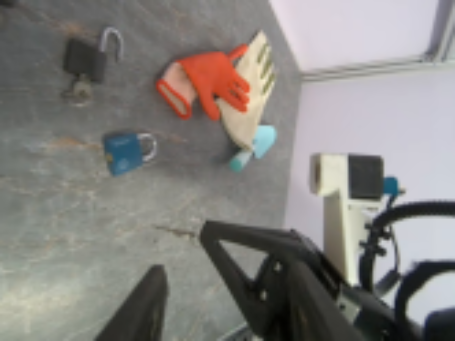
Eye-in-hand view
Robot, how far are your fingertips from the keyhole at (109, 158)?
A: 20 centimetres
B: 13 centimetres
A
